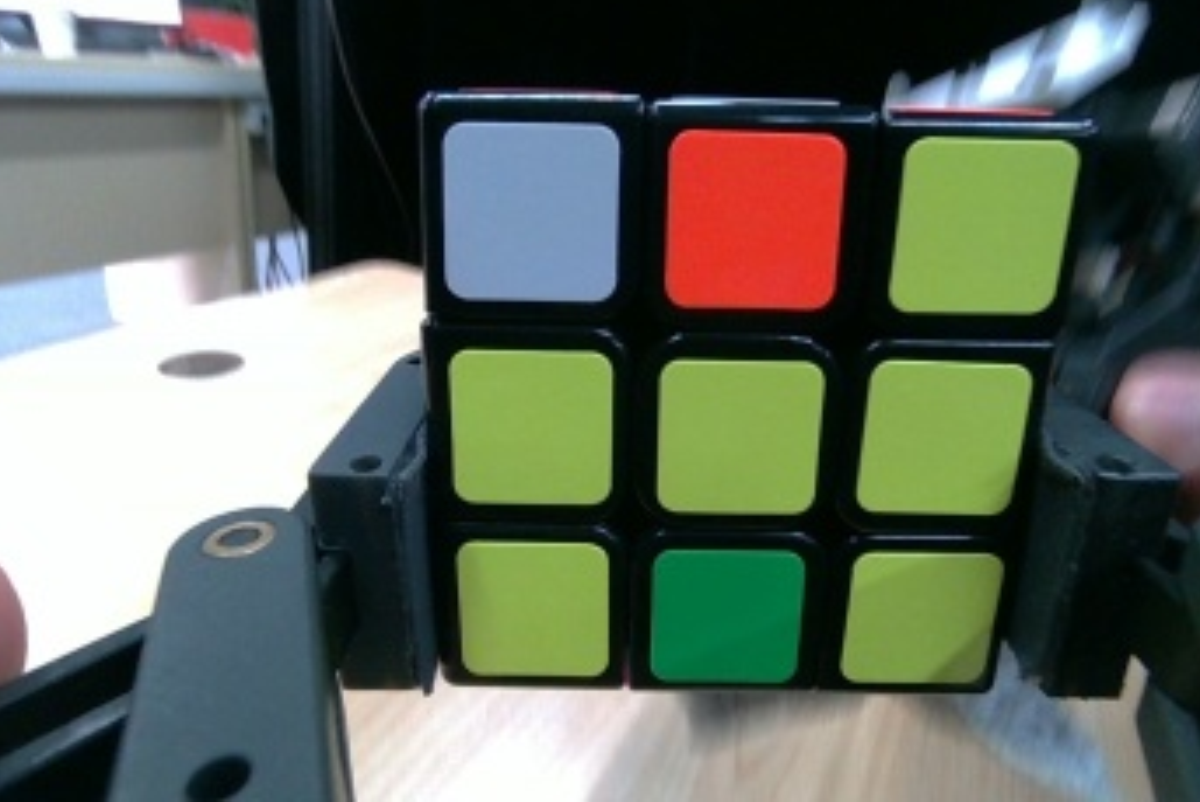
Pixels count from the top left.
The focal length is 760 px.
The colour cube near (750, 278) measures 6.3 centimeters across.
